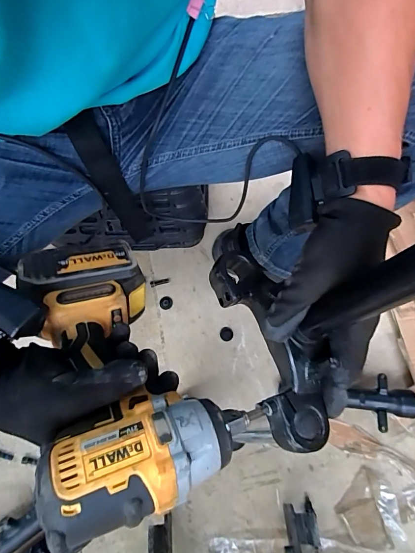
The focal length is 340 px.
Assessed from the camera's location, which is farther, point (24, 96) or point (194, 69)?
point (194, 69)

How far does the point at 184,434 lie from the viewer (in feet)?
0.752

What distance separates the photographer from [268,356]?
0.632 m

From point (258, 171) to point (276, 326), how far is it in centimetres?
20.5

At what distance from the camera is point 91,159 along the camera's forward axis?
1.161ft

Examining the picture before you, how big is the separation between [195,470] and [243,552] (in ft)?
1.454

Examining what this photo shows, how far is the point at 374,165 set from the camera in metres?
0.255

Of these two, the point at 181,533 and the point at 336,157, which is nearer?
the point at 336,157

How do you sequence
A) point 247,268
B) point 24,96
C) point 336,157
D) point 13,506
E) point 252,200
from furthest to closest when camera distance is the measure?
point 252,200 > point 13,506 > point 247,268 > point 336,157 > point 24,96

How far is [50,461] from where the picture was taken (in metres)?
0.205

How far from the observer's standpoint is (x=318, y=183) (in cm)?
30.4

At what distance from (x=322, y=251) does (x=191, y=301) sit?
41.3 centimetres

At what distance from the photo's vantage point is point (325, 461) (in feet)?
1.942

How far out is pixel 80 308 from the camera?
1.033 ft

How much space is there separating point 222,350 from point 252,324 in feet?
0.245

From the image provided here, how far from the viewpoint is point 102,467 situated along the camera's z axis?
0.681 feet

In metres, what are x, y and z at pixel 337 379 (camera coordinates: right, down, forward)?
(0.102, 0.080, 0.279)

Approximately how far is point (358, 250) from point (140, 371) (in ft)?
0.606

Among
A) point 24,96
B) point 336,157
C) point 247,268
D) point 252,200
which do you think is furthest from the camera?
point 252,200

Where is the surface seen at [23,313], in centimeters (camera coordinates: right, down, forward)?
(-14.3, 2.8, 26.5)

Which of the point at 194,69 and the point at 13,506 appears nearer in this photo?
the point at 194,69

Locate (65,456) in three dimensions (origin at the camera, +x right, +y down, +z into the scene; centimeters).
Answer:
(-8.5, 10.7, 21.0)

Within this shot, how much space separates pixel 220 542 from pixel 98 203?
536mm
